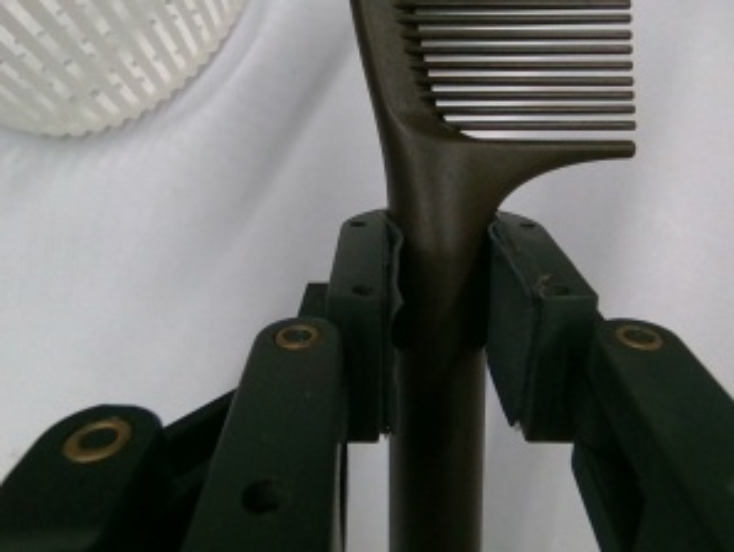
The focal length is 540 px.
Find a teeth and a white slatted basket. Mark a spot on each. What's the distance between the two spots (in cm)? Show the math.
Teeth: at (508, 20), depth ≈ 10.0 cm
White slatted basket: at (57, 43), depth ≈ 14.7 cm
Offset across the image ≈ 11.6 cm
Depth offset = 14.7 − 10.0 = 4.7 cm
Distance = √(offset across the image² + depth offset²) = √(11.6² + 4.7²) = 12.5 cm
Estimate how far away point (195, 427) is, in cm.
6.9
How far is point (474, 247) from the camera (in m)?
0.099
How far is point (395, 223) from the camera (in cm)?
10.2
